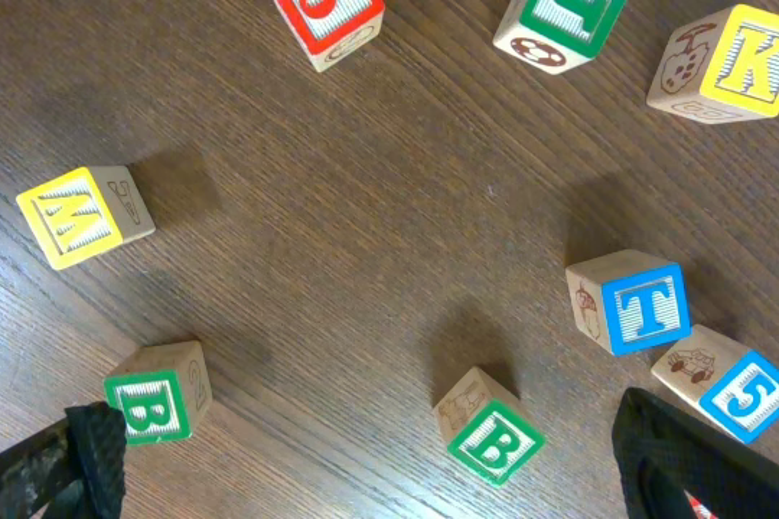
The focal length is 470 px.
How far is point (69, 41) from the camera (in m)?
0.186
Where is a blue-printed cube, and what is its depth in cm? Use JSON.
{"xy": [629, 300], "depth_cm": 17.6}
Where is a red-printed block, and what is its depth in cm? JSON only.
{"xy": [333, 23], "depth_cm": 15.6}
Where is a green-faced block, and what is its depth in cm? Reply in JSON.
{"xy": [491, 437], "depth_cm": 18.7}
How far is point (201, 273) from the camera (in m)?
0.205
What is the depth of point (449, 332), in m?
0.211
